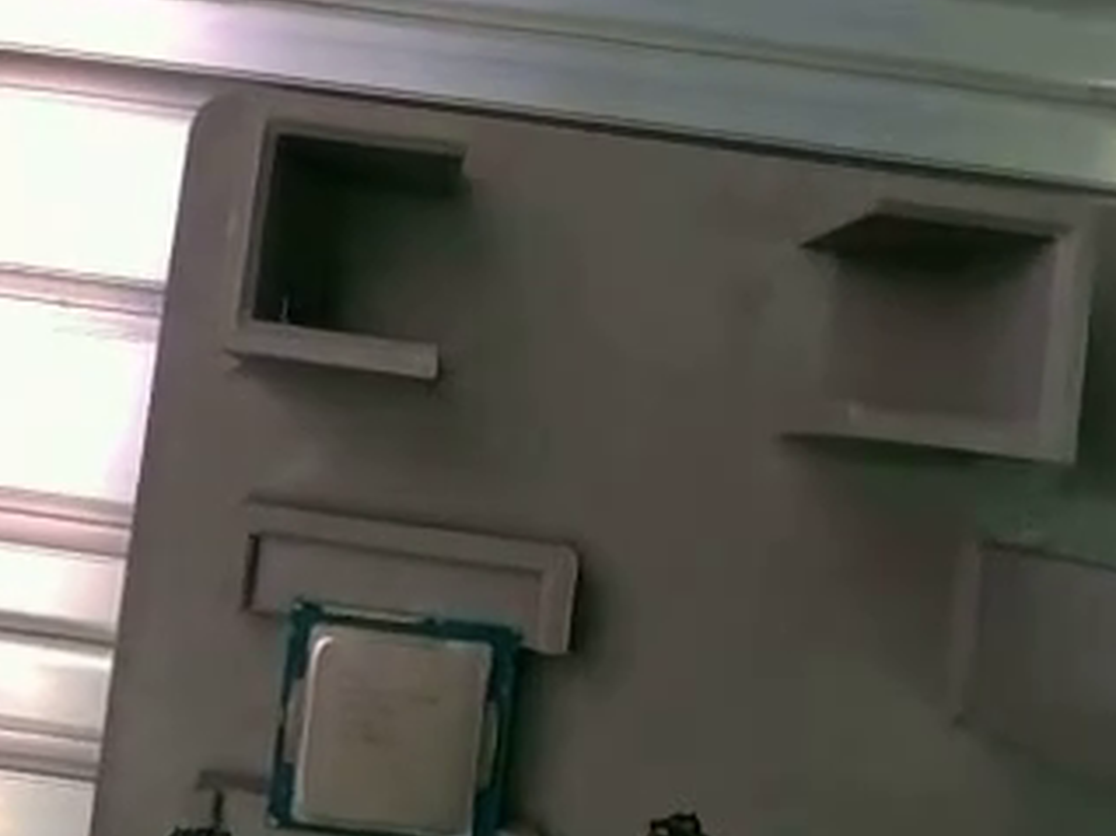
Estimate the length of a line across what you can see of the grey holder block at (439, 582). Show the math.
Physical size ≈ 5.4 cm
Endpoints: (247, 556), (572, 601)
Size in pixels = sqrt((572 - 247)^2 + (601 - 556)^2) = 328 px
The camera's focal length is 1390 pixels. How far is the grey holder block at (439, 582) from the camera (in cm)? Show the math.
Distance from the camera = focal length * physical size / size in pixels = 1390 * 5.4 / 328 = 22.9 cm
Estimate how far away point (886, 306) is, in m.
0.240
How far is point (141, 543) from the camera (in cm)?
24.1
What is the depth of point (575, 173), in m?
0.243
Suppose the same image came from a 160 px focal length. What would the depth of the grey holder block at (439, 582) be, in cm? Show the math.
Distance from the camera = focal length * physical size / size in pixels = 160 * 5.4 / 328 = 2.6 cm
